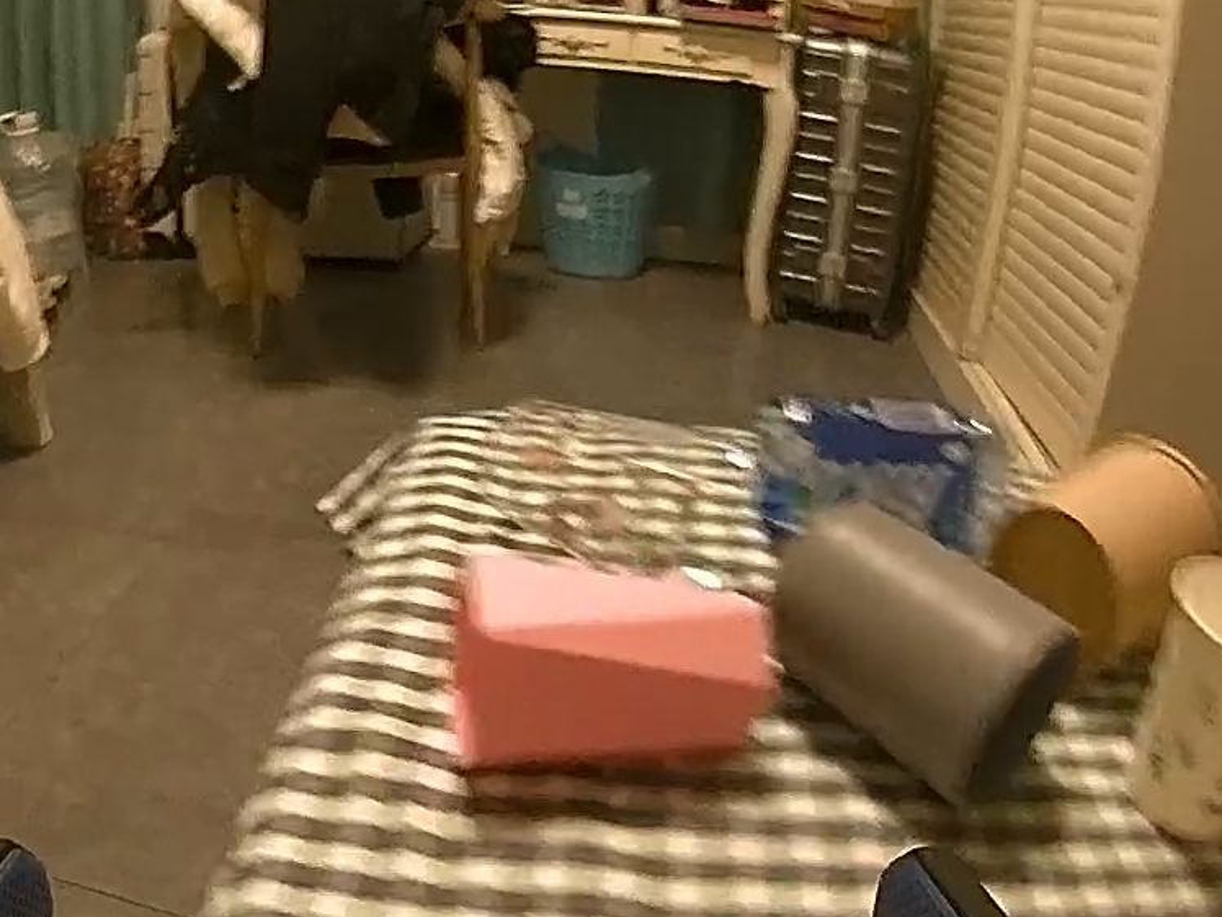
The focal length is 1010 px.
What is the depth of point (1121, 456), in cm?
36.5
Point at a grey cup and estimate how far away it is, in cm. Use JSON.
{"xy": [928, 649], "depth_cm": 28.9}
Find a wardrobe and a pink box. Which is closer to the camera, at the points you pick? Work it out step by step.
Wardrobe: pixel (1070, 18), depth: about 132.3 cm
Pink box: pixel (605, 664), depth: about 29.6 cm
Depths: 29.6 < 132.3
Closer to the camera: pink box
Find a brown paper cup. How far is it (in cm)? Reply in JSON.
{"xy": [1110, 545], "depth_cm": 32.7}
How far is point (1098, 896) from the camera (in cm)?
26.9
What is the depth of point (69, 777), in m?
1.001
